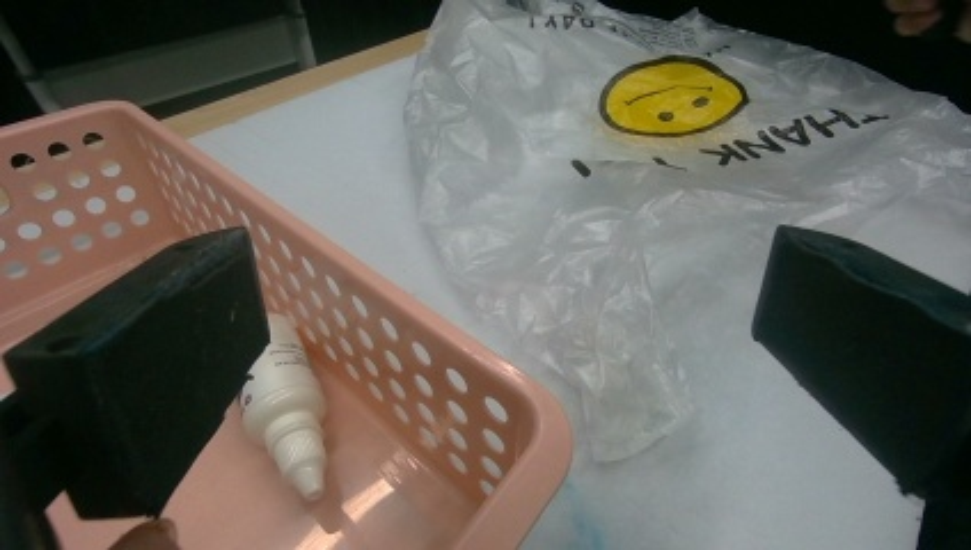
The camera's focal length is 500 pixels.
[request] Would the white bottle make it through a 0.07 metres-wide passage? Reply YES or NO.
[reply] YES
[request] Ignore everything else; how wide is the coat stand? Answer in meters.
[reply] not in the image
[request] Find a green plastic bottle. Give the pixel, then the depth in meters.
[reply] no green plastic bottle in this image
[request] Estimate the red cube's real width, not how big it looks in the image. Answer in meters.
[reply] can't see any red cube
